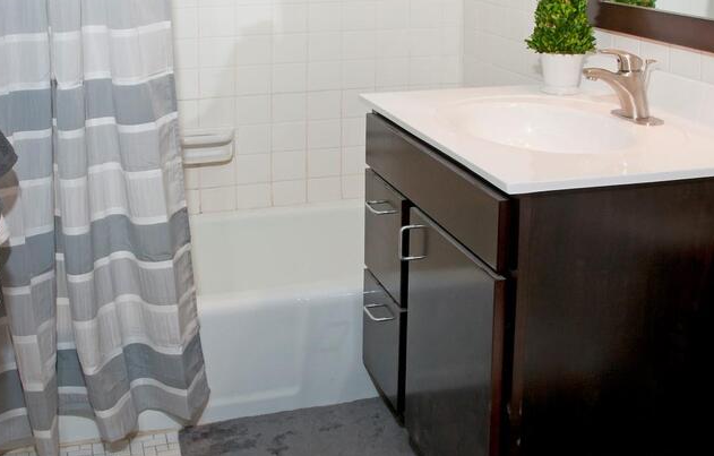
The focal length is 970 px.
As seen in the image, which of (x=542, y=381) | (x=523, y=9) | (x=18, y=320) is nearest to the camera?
(x=542, y=381)

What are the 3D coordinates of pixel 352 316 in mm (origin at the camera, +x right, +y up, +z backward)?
(-12, -232, -2551)

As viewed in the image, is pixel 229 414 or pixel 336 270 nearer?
pixel 229 414

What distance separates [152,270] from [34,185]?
1.08ft

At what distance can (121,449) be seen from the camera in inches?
95.7

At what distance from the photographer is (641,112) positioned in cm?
198

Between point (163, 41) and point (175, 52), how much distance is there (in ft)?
2.16

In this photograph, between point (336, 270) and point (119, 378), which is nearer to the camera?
point (119, 378)

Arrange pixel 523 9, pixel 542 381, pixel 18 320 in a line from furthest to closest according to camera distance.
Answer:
pixel 523 9
pixel 18 320
pixel 542 381

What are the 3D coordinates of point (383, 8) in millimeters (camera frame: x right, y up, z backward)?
(81, 682, -3019)

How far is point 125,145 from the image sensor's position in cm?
219

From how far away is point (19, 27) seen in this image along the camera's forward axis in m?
2.08

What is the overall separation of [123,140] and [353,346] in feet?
2.70

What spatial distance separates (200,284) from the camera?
9.77 feet

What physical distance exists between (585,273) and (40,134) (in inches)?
48.4

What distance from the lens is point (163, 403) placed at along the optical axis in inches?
95.9

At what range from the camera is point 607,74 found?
1979 millimetres

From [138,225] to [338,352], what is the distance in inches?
25.8

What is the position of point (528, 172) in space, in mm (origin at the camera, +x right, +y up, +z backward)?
(290, 94, -1641)

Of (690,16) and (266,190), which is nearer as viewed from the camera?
(690,16)

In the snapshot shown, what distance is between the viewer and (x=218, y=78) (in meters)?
2.90

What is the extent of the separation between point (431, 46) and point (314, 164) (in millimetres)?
532

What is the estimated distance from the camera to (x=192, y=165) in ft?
9.64
